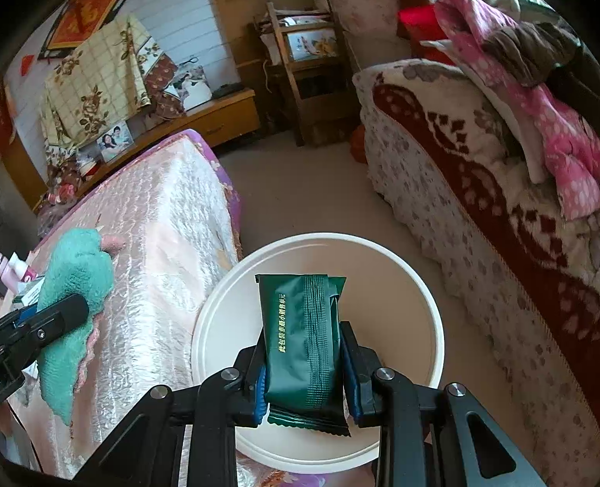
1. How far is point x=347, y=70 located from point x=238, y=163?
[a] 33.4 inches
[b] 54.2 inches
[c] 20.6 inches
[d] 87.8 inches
[a] 33.4 inches
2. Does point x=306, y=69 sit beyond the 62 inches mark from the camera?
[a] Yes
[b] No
[b] No
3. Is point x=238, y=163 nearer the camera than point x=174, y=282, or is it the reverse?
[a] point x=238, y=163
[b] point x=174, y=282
[b] point x=174, y=282
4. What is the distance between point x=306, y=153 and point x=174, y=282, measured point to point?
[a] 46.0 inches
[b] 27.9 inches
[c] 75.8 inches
[a] 46.0 inches
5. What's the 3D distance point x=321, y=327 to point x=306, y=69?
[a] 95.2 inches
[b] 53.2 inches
[b] 53.2 inches
